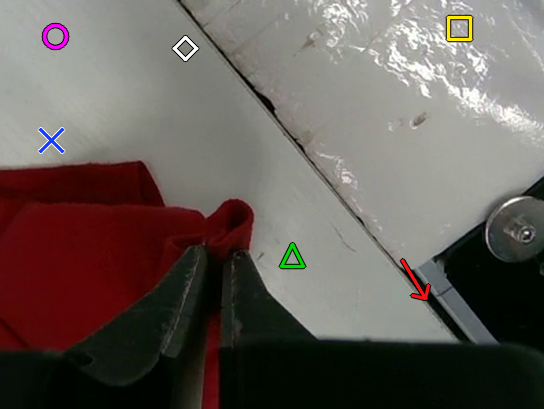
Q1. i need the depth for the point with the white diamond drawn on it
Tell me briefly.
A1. 20.1 cm, roughly.

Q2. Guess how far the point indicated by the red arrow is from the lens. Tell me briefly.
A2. Somewhere near 24.8 cm.

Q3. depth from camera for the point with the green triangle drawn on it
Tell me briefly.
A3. About 23.2 cm.

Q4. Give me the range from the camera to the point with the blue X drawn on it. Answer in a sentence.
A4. That's 20.7 cm.

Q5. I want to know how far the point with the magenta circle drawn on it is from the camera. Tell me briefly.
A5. 19.5 cm or so.

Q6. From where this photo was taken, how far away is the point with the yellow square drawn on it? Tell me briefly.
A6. 20.7 cm.

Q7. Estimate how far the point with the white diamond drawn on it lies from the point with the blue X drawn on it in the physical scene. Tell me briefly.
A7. Roughly 6.5 cm in a straight line.

